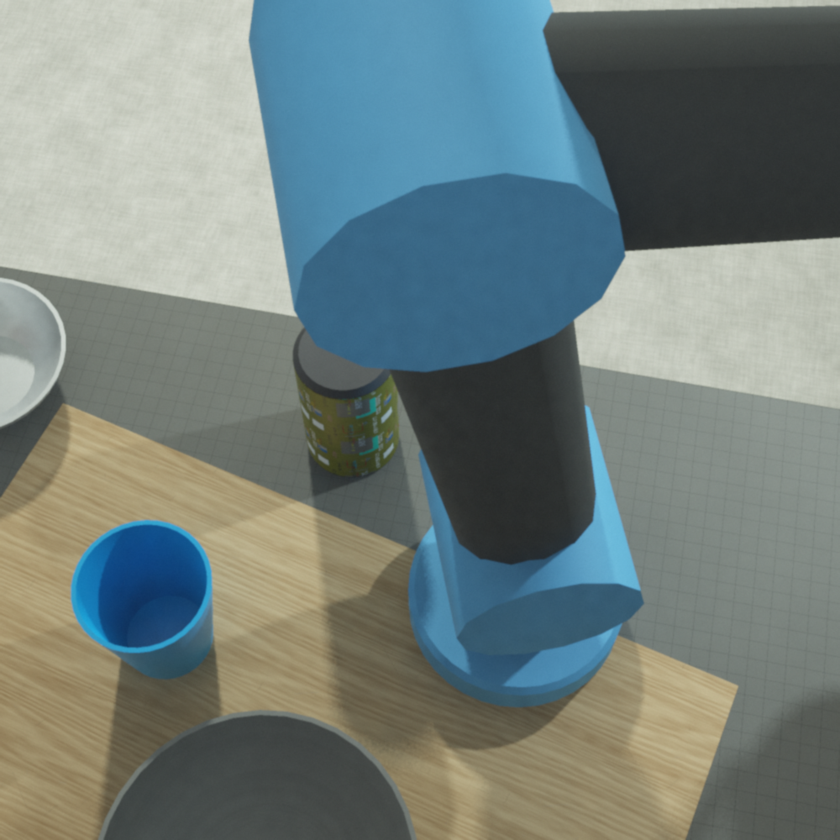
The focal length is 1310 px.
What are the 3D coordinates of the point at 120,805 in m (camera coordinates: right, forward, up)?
(-0.173, 0.761, -0.223)

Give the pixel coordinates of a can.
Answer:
(345, 410)

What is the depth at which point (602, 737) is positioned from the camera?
83.9cm

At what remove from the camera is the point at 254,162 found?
2219 mm

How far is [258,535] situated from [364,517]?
0.242 ft

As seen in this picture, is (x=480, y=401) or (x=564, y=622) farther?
(x=564, y=622)

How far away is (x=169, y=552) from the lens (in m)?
0.831

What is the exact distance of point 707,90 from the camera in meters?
0.424

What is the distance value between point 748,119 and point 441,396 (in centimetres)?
16.9

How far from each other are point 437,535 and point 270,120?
36.7 cm

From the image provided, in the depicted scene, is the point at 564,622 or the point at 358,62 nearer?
the point at 358,62

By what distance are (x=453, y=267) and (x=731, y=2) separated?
2173 millimetres

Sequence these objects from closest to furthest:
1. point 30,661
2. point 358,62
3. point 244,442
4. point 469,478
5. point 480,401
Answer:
1. point 358,62
2. point 480,401
3. point 469,478
4. point 30,661
5. point 244,442

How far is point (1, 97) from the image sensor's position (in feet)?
7.506

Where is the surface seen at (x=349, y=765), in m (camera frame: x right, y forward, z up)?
(-0.043, 0.792, -0.208)

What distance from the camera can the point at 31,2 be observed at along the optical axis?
7.849 ft

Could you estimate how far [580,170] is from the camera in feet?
1.287

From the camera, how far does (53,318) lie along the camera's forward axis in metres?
0.950
